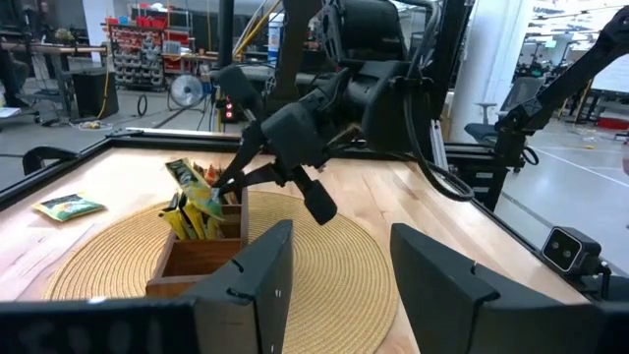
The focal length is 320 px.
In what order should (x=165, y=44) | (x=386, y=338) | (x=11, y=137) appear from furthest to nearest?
(x=165, y=44) → (x=11, y=137) → (x=386, y=338)

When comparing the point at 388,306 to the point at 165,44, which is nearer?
the point at 388,306

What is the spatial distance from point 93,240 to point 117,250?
3.7 cm

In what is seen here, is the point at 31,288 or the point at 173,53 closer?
the point at 31,288

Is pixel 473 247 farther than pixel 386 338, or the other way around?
pixel 473 247

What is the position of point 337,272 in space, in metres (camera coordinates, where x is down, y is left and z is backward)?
(0.098, -0.021, -0.336)

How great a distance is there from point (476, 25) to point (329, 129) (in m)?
3.42

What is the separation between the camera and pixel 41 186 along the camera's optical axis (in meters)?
0.45

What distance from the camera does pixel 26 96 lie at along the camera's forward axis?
10.097 ft

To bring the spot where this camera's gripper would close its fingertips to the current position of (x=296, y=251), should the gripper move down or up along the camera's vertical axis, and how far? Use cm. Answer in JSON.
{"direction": "down", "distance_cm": 6.2}

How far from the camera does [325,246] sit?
37.9 centimetres

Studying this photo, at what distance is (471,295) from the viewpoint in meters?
0.06

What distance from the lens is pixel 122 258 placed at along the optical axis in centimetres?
32.3

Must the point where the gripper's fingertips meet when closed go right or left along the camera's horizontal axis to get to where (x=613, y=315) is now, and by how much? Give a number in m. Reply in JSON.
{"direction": "right", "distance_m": 0.024}

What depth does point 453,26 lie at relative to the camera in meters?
0.64

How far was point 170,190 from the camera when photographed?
470 millimetres

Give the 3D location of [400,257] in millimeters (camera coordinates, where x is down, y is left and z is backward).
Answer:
(23, -25, -96)

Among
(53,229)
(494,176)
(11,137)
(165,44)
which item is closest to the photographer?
(53,229)

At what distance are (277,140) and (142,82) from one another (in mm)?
4120

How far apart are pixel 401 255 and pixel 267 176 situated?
237mm

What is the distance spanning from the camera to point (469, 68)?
124.07 inches

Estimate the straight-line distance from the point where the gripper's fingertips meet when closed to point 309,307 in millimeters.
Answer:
206

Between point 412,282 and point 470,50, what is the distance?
142.08 inches

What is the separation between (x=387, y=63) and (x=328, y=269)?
0.21 m

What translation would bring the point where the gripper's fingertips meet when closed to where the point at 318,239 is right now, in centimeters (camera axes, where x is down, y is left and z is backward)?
(5.4, 0.8, -28.1)

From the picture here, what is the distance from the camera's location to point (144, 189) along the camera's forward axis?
0.46 m

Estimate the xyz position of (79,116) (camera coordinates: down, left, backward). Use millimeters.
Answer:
(-641, 2408, -3184)
